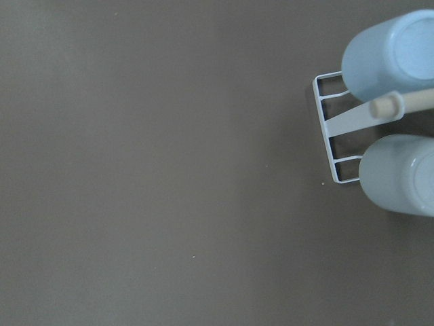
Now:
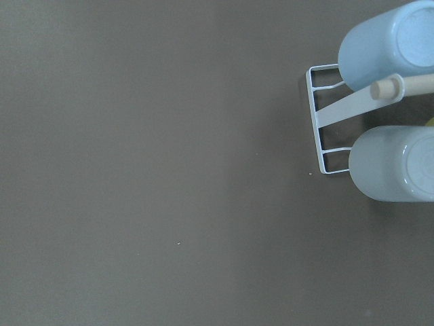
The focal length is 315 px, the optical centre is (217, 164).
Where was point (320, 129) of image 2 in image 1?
[330, 138]
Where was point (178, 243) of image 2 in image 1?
[195, 258]
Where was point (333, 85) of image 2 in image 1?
[341, 93]
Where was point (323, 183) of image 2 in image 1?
[337, 192]
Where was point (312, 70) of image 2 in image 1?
[319, 79]
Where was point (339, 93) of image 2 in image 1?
[348, 100]
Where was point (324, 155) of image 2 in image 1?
[336, 164]
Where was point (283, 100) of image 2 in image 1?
[291, 111]
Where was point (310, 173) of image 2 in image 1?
[322, 183]
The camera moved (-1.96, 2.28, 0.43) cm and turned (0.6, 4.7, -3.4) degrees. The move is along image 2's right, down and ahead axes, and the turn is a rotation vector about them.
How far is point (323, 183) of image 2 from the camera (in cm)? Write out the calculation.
Match in image 1: (337, 192)
Lens distortion: small
Corrected for the turn = (337, 192) rotated by (-0.6, -4.7, 3.4) degrees = (306, 201)
Parallax in y = 201 - 183 = 18 px
Pixels from centre = 201 - 164 = 37 px
Depth = (focal length × move down - pixels from centre × move ahead) / parallax = (315 × 2.28 - 37 × 0.43) / 18 = (718.2 - 15.91) / 18 = 702.29 / 18 = 39.0 cm
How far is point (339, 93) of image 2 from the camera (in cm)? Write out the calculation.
Match in image 1: (348, 100)
Lens distortion: small
Corrected for the turn = (348, 100) rotated by (-0.6, -4.7, 3.4) degrees = (322, 112)
Parallax in y = 112 - 93 = 19 px
Pixels from centre = 112 - 164 = -52 px
Depth = (focal length × move down - pixels from centre × move ahead) / parallax = (315 × 2.28 - (-52) × 0.43) / 19 = (718.2 - (-22.36)) / 19 = 740.56 / 19 = 39.0 cm
